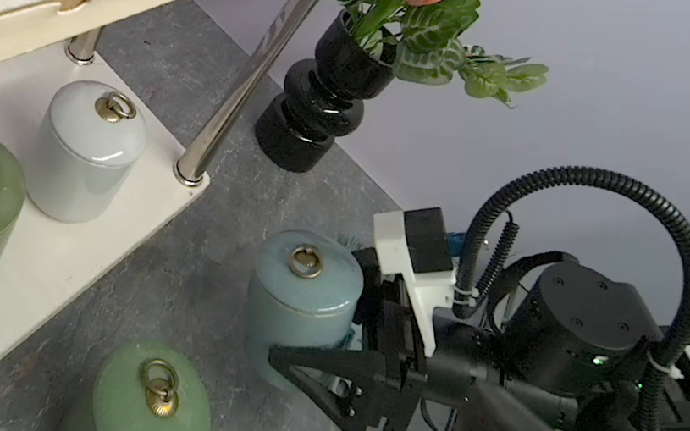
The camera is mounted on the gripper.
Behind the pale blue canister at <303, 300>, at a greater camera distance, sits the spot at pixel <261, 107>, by 34.4cm.
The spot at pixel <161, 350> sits 37.8cm from the camera.
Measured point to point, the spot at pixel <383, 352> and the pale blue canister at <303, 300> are 5.9cm apart.
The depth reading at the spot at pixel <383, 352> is 42.8cm.
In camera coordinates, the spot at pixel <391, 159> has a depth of 87.6cm.
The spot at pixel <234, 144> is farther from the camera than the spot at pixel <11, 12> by 58.2cm.
